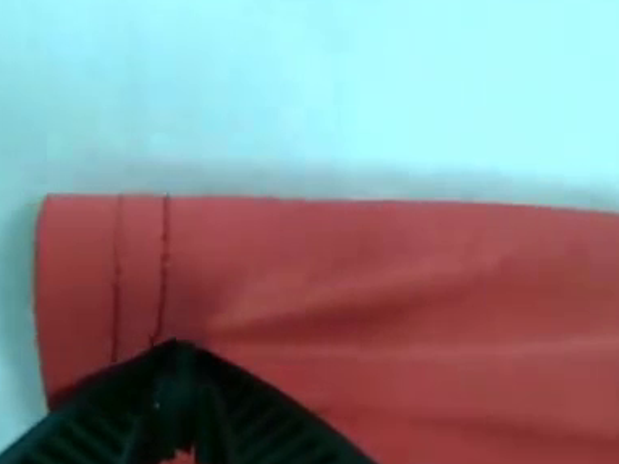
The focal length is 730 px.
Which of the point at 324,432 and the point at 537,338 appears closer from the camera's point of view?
the point at 324,432

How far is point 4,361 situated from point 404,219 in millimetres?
76

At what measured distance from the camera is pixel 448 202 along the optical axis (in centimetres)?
12.7

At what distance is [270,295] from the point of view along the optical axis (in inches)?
4.96

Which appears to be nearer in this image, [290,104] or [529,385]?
[290,104]

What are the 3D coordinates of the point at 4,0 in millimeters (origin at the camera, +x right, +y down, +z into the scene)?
(-46, -35, 107)

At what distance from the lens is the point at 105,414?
10.6 cm

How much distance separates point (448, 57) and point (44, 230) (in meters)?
0.07

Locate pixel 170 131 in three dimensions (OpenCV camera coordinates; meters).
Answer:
(-0.022, -0.016, 0.114)

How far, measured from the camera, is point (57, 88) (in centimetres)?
10.9

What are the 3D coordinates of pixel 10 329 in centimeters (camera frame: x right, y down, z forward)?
(-5.3, 1.7, 12.6)

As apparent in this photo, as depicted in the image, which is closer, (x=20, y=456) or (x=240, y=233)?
(x=20, y=456)

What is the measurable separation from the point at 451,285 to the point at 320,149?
0.111 feet

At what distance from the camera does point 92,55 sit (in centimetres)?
10.9

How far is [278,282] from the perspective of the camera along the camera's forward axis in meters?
0.12

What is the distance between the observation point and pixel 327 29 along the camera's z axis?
0.11 metres

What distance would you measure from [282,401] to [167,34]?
0.193ft

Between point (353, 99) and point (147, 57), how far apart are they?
0.03 m

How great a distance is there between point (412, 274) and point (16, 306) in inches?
2.73

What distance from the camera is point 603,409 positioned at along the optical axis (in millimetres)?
146

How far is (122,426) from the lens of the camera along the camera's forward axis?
105 mm
